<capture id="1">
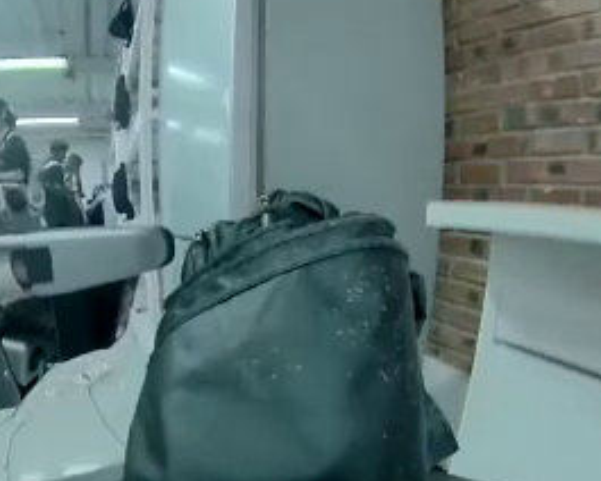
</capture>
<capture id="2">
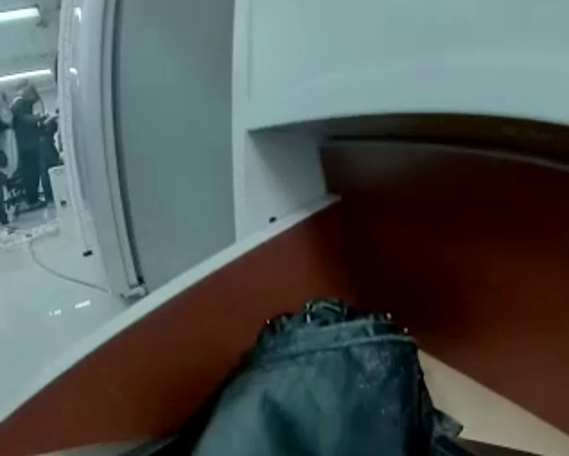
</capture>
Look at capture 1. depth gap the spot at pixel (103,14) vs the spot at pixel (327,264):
288.5cm.
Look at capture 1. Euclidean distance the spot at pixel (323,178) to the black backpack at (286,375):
54.6cm.
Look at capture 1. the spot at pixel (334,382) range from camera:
7.3cm.
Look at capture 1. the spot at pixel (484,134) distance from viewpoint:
77.7cm.
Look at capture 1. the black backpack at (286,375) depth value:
7.5cm.
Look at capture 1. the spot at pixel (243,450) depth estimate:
6.7cm.
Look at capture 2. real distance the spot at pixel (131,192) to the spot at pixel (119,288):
16.5cm.
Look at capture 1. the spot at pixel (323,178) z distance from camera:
60.2cm.
